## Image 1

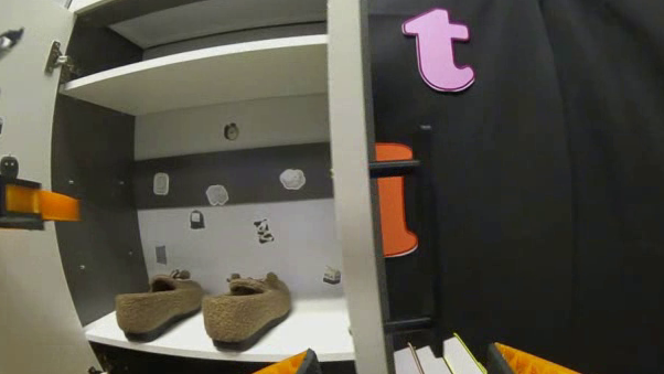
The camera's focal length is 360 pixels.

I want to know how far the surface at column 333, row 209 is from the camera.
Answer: I'd say 72.1 cm.
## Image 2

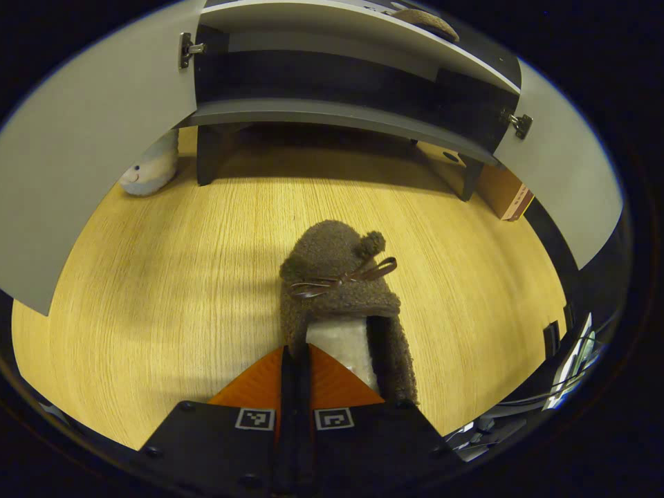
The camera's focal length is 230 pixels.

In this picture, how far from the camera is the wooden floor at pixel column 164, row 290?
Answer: 16.8 cm, roughly.
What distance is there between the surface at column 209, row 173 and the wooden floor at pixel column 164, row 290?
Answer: roughly 19.3 cm
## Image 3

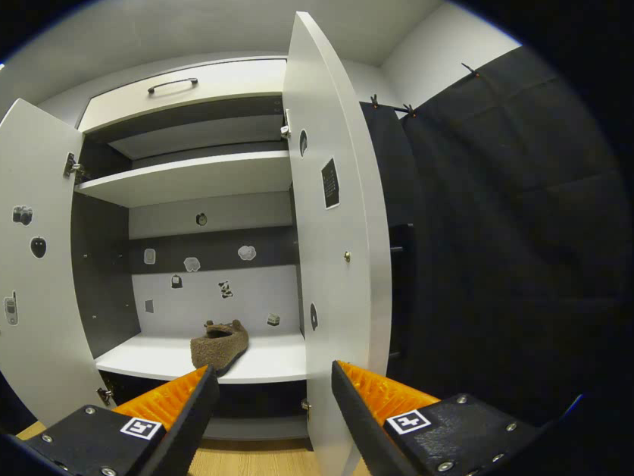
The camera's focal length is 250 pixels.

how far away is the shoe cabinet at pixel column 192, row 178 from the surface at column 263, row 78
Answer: They're about 31.3 cm apart.
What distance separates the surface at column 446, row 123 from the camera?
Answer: Roughly 84.1 cm.
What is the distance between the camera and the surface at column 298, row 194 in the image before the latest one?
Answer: About 29.0 cm from the camera.
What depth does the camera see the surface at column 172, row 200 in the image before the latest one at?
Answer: It's 23.7 cm away.
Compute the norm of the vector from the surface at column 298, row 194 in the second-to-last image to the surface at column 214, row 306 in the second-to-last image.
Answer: Somewhere around 19.5 cm.
